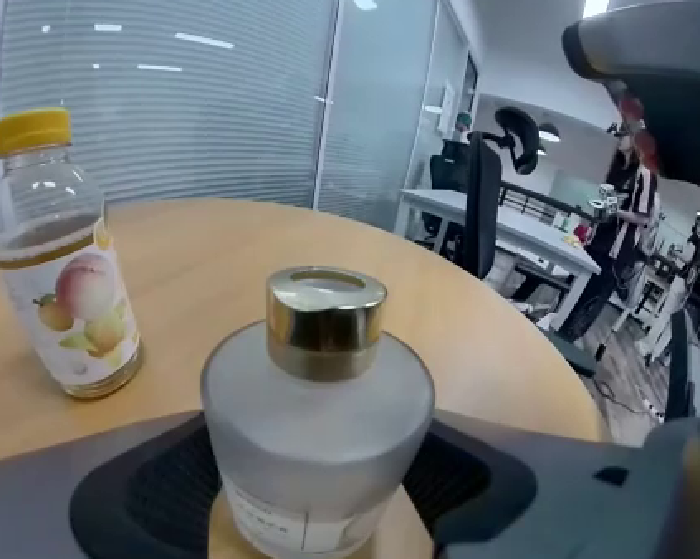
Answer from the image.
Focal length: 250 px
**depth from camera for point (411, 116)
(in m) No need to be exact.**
Around 1.60 metres.

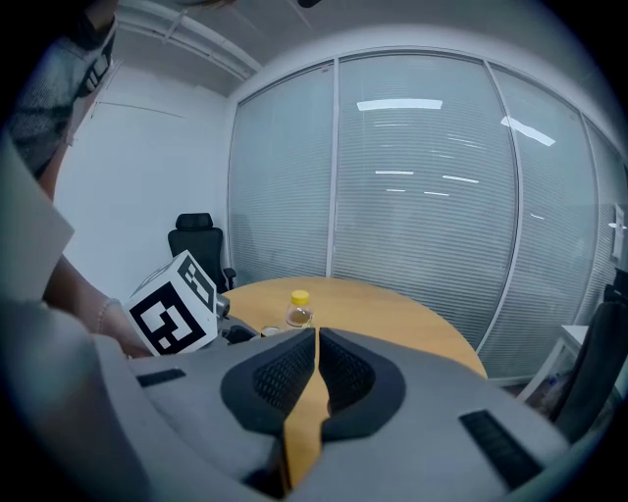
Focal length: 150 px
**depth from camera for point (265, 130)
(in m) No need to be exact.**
Around 0.97 metres.

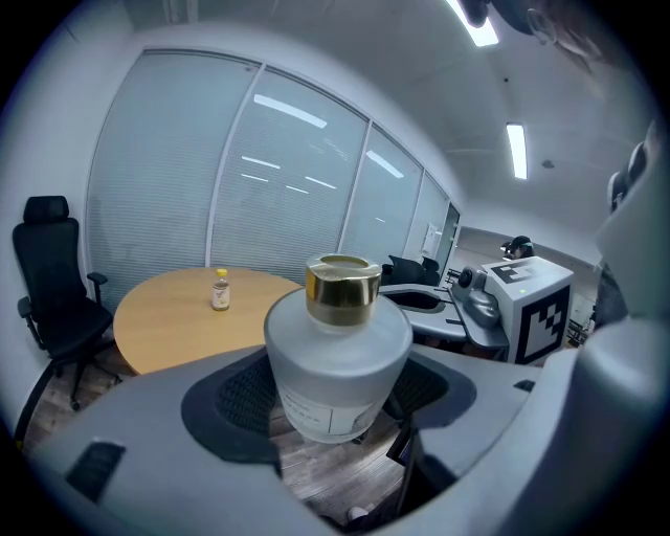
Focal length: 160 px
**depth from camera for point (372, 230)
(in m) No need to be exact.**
Around 1.67 metres.

